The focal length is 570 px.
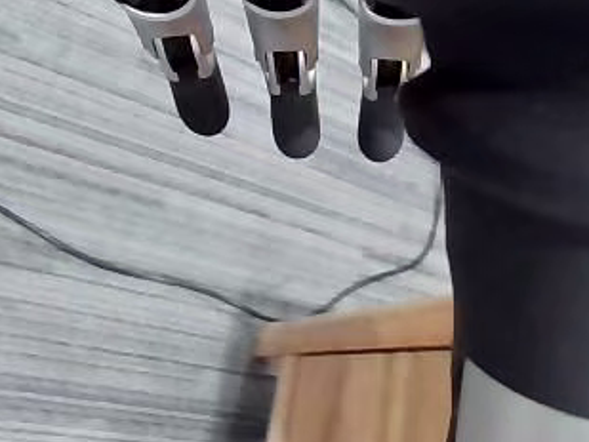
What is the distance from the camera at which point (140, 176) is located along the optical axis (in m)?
0.646

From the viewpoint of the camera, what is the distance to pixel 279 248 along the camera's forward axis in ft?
2.262

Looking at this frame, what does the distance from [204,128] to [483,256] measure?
152mm

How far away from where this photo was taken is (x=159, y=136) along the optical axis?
66.2 cm

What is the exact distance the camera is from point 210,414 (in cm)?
62.8

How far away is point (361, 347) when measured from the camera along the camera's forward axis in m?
0.495

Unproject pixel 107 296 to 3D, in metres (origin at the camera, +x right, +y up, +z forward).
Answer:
(-0.178, -0.074, 0.613)

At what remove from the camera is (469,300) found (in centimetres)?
5.9

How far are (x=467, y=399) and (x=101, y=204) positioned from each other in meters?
0.604

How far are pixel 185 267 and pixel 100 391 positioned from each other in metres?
0.142

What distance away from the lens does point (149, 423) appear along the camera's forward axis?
0.605 metres

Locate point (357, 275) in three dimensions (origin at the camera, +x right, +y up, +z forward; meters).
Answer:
(0.079, -0.068, 0.720)

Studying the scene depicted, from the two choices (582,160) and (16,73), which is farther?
(16,73)

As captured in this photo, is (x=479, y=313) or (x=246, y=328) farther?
(x=246, y=328)

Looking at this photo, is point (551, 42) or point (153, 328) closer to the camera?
point (551, 42)

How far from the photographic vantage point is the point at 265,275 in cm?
67.8

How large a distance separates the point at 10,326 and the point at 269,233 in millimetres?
260

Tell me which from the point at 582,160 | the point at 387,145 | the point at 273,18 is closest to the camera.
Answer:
the point at 582,160

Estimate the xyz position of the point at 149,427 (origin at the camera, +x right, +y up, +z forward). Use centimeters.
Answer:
(-13.8, -20.4, 60.5)

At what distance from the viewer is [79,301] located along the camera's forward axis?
1.982 ft

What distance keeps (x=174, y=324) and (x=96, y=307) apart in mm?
74

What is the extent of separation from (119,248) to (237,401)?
20.1 centimetres

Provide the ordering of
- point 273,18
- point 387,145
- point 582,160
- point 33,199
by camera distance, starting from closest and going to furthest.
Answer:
point 582,160, point 273,18, point 387,145, point 33,199
